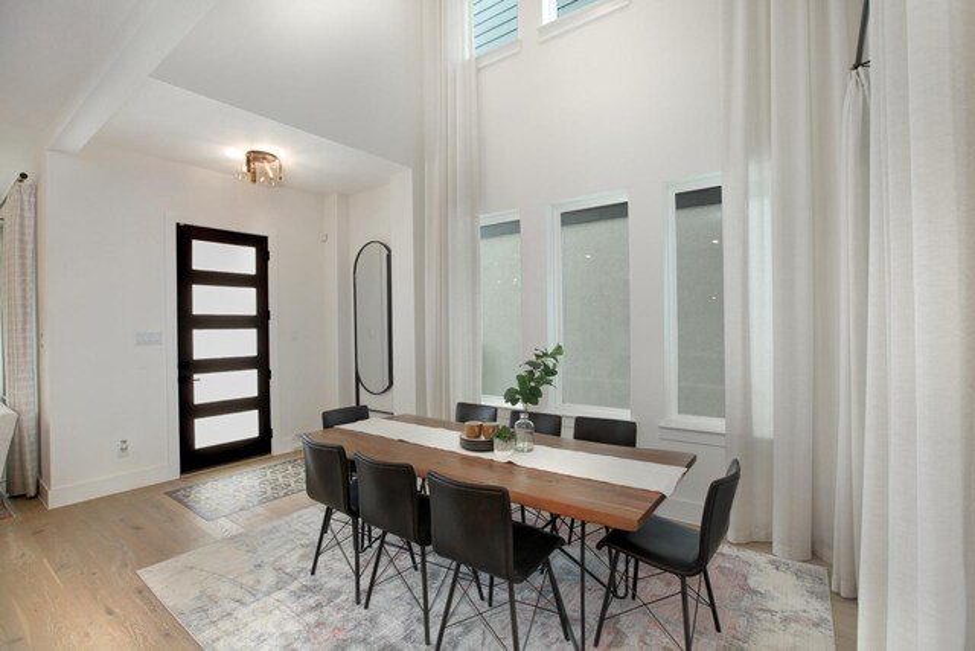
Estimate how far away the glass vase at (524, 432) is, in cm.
244.5
